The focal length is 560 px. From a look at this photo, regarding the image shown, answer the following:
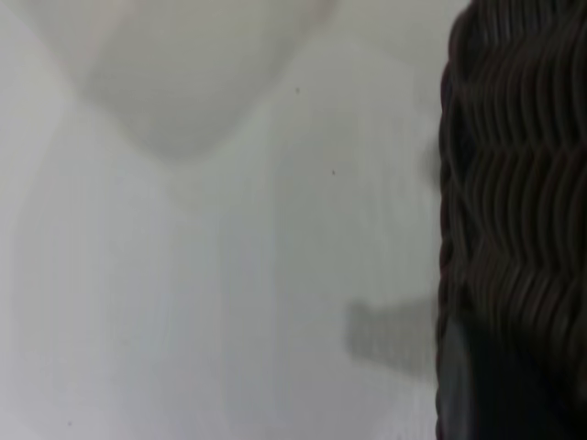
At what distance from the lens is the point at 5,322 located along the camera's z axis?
0.329 m

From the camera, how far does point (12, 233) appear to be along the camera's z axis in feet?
1.075

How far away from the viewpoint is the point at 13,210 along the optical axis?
1.076ft

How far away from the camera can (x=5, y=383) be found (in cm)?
32.9

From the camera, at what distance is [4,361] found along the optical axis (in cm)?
33.0
